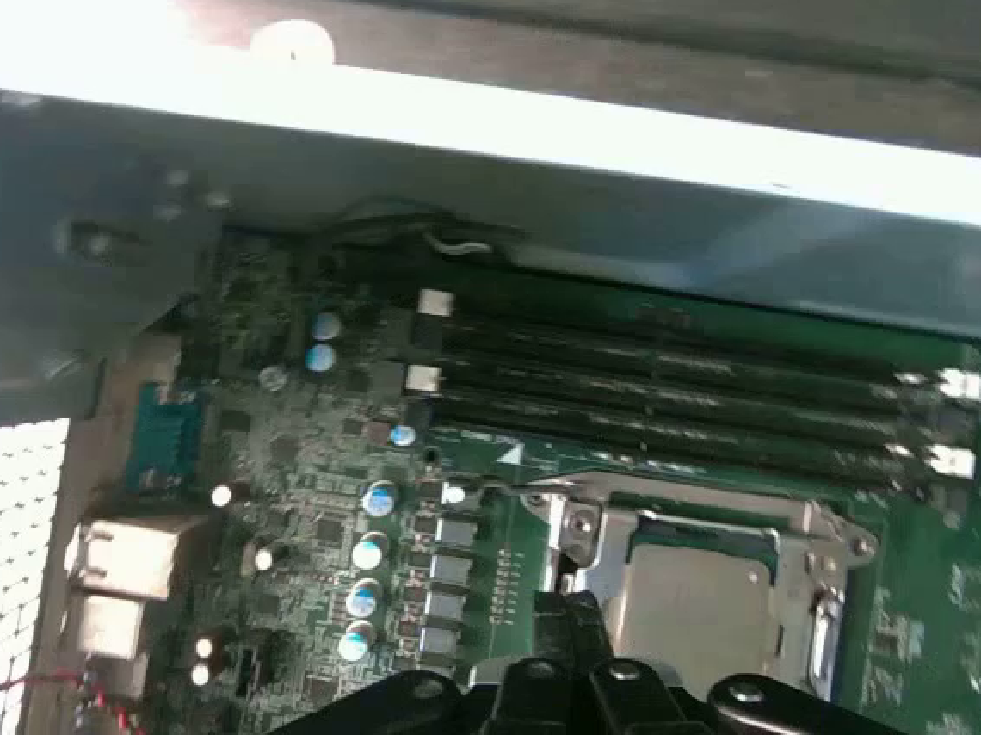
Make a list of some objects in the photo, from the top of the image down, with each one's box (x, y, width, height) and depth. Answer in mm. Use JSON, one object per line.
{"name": "blue silver capacitor", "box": [312, 312, 30, 31], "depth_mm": 188}
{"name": "black RAM slot", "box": [444, 318, 492, 95], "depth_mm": 187}
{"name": "blue silver capacitor", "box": [305, 344, 31, 30], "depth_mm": 187}
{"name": "black RAM slot", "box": [439, 353, 485, 93], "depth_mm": 186}
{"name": "black RAM slot", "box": [432, 389, 485, 93], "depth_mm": 185}
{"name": "blue silver capacitor", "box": [389, 425, 27, 23], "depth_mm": 185}
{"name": "metal CPU socket bracket", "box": [521, 472, 357, 227], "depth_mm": 173}
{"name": "blue silver capacitor", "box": [361, 480, 37, 38], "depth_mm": 183}
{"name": "blue silver capacitor", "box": [351, 532, 38, 39], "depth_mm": 183}
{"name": "blue silver capacitor", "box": [344, 578, 38, 40], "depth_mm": 183}
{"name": "blue silver capacitor", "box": [337, 621, 38, 42], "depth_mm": 183}

